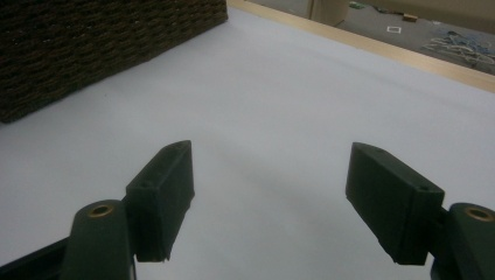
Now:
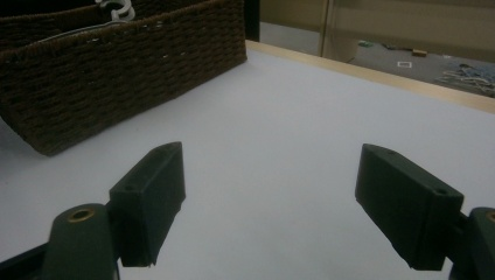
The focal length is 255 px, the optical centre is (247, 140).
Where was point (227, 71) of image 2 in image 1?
[205, 32]
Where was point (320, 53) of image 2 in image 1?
[309, 13]
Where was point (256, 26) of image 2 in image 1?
out of view
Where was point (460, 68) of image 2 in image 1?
[448, 35]
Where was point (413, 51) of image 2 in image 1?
[404, 16]
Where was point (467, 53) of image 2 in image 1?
[457, 19]
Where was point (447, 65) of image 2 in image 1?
[436, 32]
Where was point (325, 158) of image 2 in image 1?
[302, 129]
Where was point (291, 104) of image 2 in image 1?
[272, 71]
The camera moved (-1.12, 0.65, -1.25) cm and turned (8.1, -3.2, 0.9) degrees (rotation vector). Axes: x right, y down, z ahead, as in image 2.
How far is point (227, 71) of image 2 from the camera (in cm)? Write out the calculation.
Same point in image 1: (205, 32)
Lens distortion: small
Without the rotation = (205, 32) rotated by (-8.1, 3.2, -0.9) degrees = (220, 74)
Disparity in x = 220 - 227 = -7 px, too small to triangulate
Depth ≈ 48.1 cm
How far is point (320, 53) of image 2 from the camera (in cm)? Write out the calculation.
Same point in image 1: (309, 13)
Lens distortion: small
Without the rotation = (309, 13) rotated by (-8.1, 3.2, -0.9) degrees = (319, 53)
Disparity in x = 319 - 320 = -1 px, too small to triangulate
Depth ≈ 176.9 cm
